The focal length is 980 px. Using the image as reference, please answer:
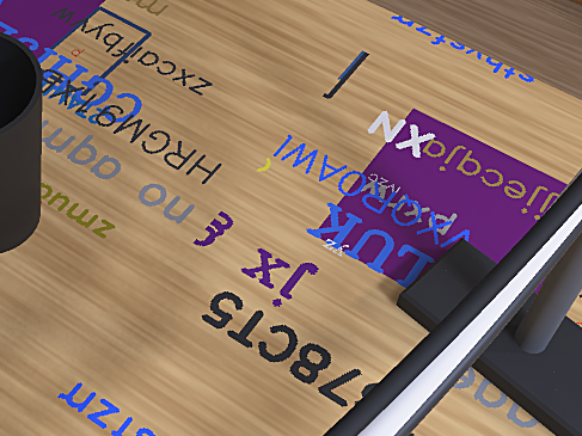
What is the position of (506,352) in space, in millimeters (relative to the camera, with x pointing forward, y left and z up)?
(513, -110, -69)

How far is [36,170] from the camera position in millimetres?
503

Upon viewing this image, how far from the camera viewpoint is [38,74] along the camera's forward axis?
1.547 ft

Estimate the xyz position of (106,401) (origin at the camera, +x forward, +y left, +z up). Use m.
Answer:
(0.489, 0.092, -0.093)

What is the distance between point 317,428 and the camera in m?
0.493

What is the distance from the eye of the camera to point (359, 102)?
0.630 meters

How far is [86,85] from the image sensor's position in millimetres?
616

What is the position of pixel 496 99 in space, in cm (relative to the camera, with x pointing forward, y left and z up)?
(64.2, -13.2, 7.6)

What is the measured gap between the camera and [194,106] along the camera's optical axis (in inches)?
24.18

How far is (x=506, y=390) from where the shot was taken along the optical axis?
1.674 ft

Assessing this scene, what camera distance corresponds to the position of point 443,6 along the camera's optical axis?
193.2cm

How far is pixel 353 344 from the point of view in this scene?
0.523m
